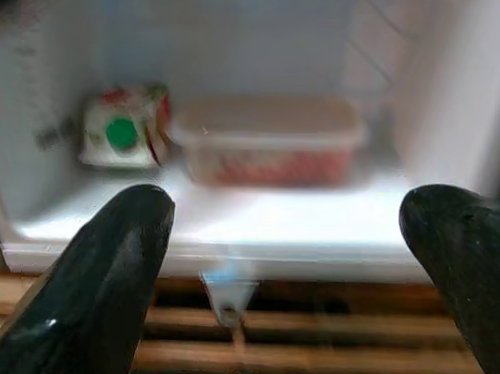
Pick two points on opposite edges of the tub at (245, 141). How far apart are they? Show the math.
True size ≈ 17.5 cm
Opposite edges: (174, 141), (362, 141)
Size in the image = 362 - 174 = 188 px
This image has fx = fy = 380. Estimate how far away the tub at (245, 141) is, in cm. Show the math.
Distance from the camera = focal length × true size / size in the image = 380 × 17.5 / 188 = 35.4 cm
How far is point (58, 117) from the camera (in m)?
0.351
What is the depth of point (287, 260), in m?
0.300
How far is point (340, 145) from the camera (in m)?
0.344
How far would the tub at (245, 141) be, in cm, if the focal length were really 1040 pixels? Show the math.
Distance from the camera = focal length × true size / size in the image = 1040 × 17.5 / 188 = 96.8 cm
